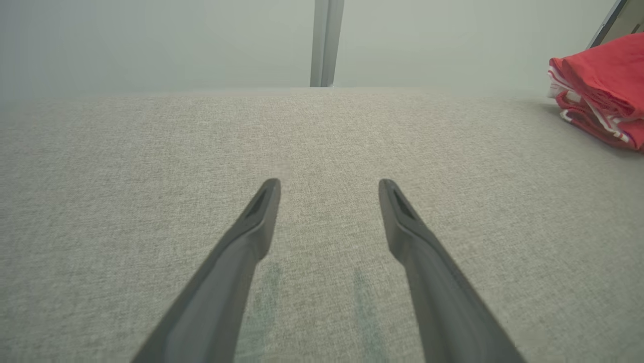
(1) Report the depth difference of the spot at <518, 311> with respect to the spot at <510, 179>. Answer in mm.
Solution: -86 millimetres
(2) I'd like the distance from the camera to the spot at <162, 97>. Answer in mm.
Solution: 257 millimetres
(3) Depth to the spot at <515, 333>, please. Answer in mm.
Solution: 121 millimetres
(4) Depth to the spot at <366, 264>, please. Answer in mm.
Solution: 139 millimetres
